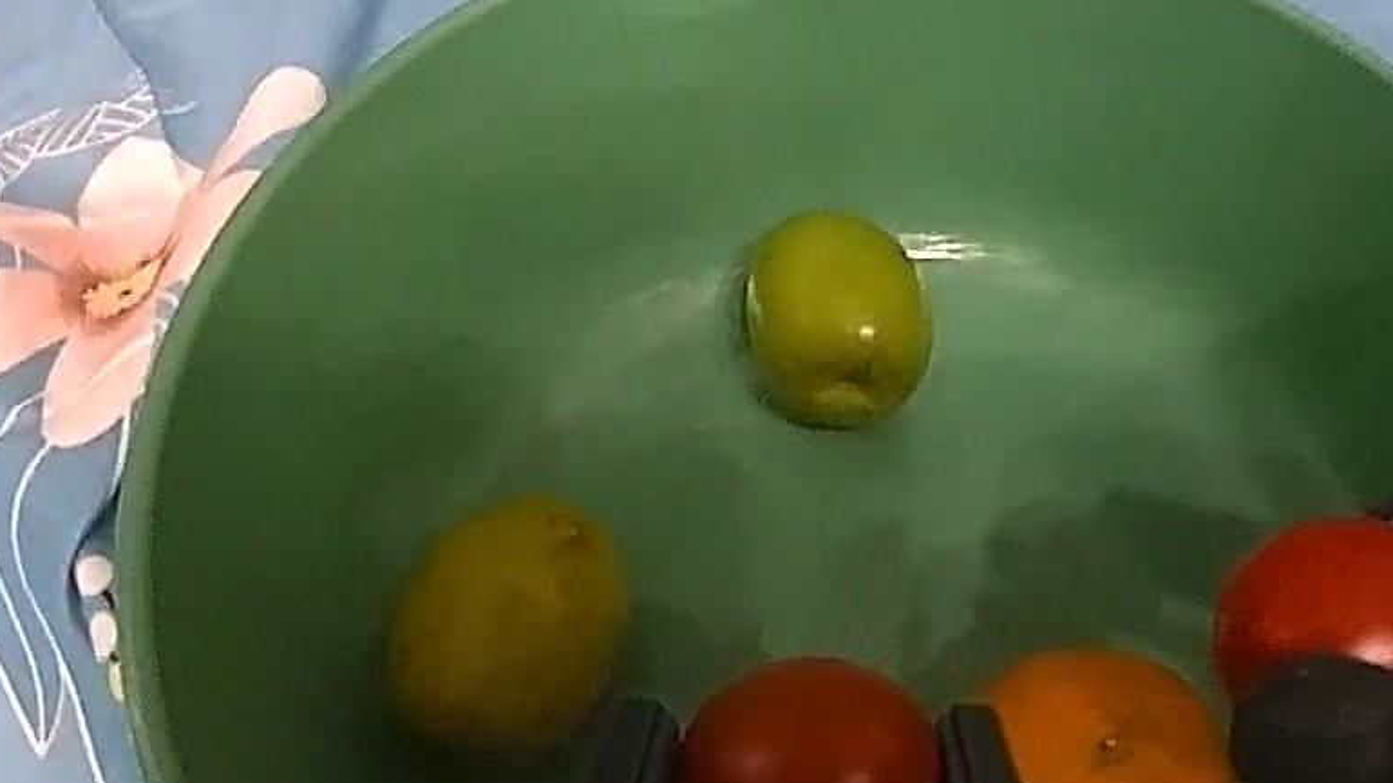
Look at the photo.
If the arm carries something sideways from the green fruit at column 836, row 319 to the yellow-green fruit at column 505, row 648, which direction does it move across the picture, left or right?
[A] left
[B] right
=> [A]
To get the green fruit at column 836, row 319 sliding away from the yellow-green fruit at column 505, row 648, which side of it do I hit, right or left, camera view?
[A] right
[B] left
=> [B]
With y measured upward from the image's bottom edge, is the y of the yellow-green fruit at column 505, row 648 greater than the y of the green fruit at column 836, row 319?
[A] no
[B] yes
=> [A]
